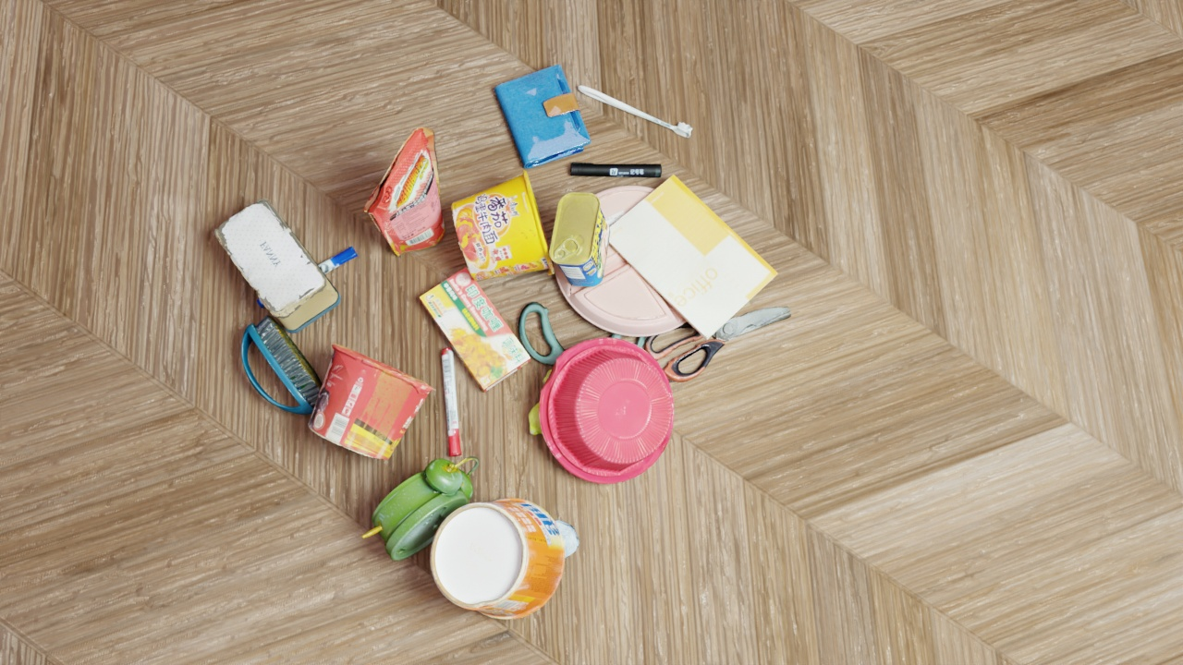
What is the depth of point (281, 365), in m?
1.073
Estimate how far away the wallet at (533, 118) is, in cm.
122.3
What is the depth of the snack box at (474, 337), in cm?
114.8
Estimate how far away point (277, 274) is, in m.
1.083
